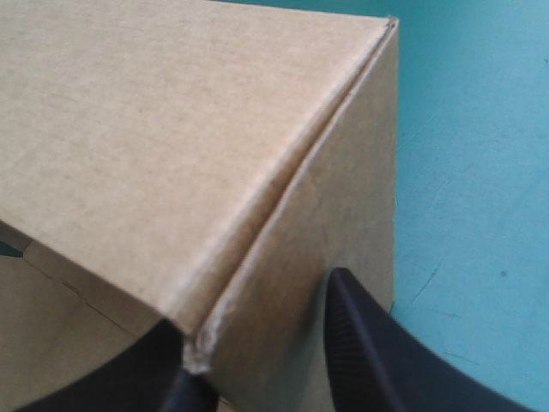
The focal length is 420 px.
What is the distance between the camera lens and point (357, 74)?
0.10 metres

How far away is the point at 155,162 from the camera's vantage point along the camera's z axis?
0.293 feet

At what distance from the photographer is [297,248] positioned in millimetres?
92

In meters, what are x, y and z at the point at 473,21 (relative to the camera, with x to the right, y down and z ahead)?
(0.155, -0.128, 0.333)

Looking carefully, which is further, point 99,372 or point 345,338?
point 345,338

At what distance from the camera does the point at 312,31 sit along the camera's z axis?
0.11 m

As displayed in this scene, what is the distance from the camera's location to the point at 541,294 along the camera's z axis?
23.0 cm

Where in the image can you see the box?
(171, 130)

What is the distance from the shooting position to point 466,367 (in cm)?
22.4

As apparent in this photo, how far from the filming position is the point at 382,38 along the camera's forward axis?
10.9 cm

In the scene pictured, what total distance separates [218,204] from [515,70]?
30.1cm

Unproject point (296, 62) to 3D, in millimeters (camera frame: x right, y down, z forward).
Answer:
(6, -31, 106)

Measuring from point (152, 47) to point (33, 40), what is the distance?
0.146 ft

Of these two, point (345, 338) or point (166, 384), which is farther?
point (345, 338)

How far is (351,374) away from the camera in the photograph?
0.289 feet

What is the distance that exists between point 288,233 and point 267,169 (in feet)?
0.05

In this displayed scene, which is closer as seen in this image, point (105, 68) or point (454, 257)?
point (105, 68)
